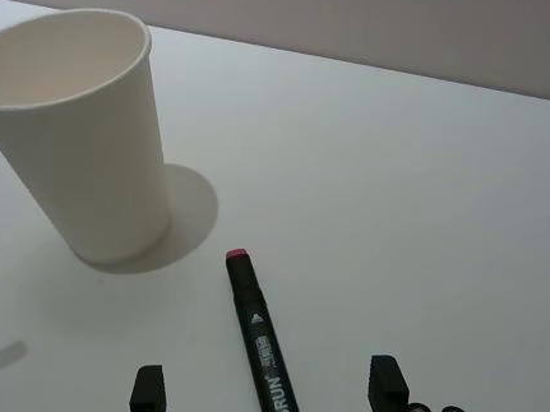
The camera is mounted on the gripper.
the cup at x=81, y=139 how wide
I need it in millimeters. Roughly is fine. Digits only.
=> 80
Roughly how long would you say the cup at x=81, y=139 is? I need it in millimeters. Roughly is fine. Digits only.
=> 126
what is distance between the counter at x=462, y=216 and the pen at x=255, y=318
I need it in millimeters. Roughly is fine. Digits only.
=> 147
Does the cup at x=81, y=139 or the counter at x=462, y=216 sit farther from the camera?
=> counter
